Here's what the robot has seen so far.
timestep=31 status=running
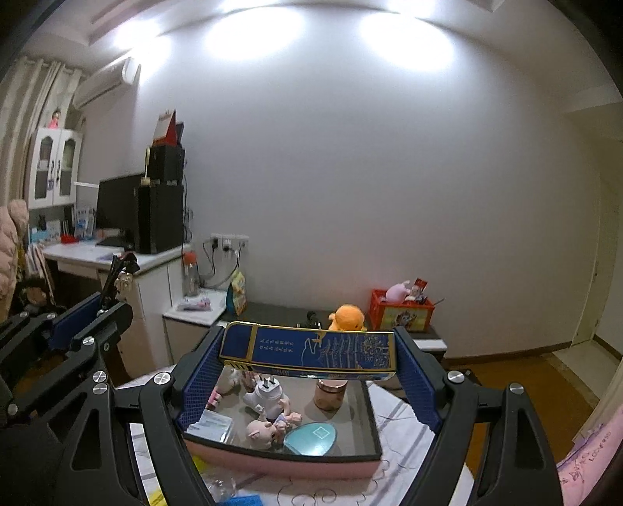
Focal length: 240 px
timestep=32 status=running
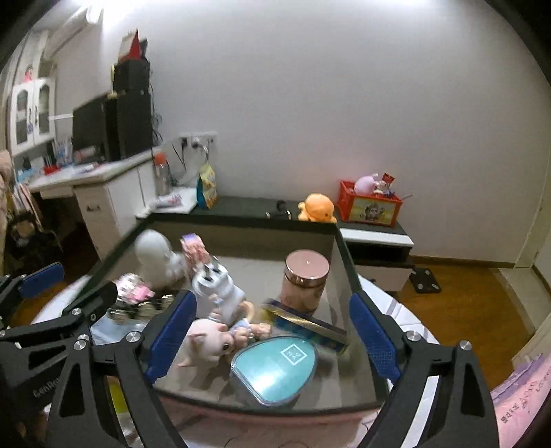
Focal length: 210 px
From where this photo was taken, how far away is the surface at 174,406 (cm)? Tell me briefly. Roughly 11.2cm.
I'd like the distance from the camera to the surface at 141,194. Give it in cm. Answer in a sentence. It's roughly 99.5cm from the lens.
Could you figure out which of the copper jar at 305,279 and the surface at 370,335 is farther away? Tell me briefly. Looks like the copper jar at 305,279.
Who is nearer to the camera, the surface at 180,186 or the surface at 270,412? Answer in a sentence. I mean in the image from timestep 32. The surface at 270,412 is in front.
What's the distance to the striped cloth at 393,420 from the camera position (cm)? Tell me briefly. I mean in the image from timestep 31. Roughly 29.2cm.
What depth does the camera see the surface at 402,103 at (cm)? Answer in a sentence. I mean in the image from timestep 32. It's roughly 86.6cm from the lens.
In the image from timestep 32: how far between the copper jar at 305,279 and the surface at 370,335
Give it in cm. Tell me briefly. Roughly 11.8cm.
